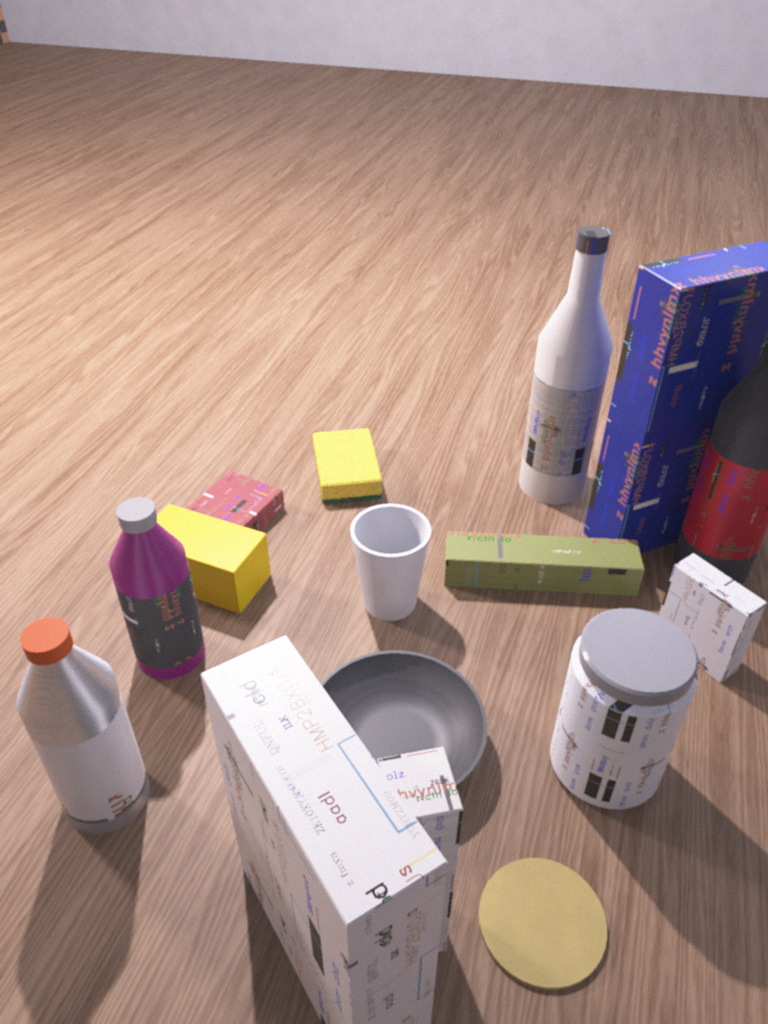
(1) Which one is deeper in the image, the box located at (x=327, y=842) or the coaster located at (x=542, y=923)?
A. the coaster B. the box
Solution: A
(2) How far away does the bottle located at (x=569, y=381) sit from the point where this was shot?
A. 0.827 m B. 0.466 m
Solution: A
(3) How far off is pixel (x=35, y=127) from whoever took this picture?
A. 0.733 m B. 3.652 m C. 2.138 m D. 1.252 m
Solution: C
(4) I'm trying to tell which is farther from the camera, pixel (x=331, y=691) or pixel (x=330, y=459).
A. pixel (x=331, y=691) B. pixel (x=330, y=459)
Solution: B
